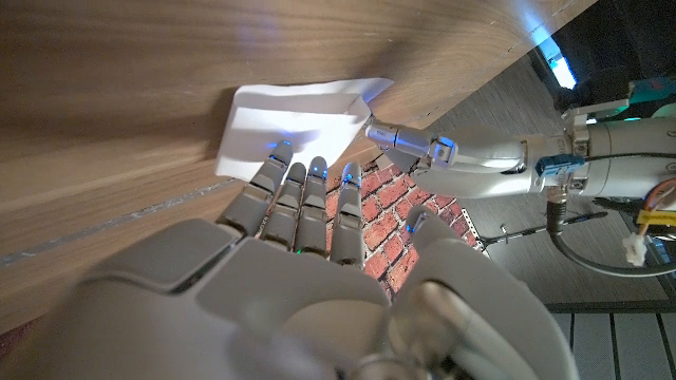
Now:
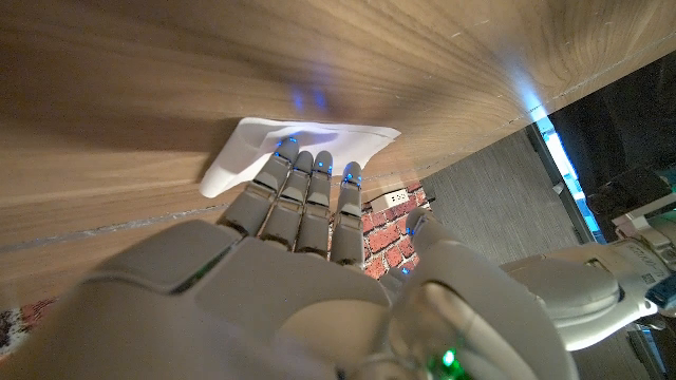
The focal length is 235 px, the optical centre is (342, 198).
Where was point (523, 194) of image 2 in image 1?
[529, 128]
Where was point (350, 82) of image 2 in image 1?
[342, 32]
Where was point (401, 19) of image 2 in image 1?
out of view
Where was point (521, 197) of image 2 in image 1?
[527, 132]
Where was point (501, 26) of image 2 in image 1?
out of view
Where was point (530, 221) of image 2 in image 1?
hidden
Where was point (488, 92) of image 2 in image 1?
[480, 20]
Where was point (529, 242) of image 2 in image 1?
hidden
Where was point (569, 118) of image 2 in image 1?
[577, 36]
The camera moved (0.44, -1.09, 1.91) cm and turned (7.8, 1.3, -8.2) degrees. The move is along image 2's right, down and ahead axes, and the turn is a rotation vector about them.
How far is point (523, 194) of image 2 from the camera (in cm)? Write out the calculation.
Same point in image 1: (529, 128)
Lens distortion: small
With the camera's turn undone = (529, 128) rotated by (-7.8, -1.3, 8.2) degrees = (522, 188)
Parallax in y = 188 - 194 = -6 px, too small to triangulate
Depth by eye ~ 160.2 cm
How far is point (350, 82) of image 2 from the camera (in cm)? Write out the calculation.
Same point in image 1: (342, 32)
Lens distortion: small, but non-square pixels can throw off triangulation
Depth by eye ~ 13.8 cm
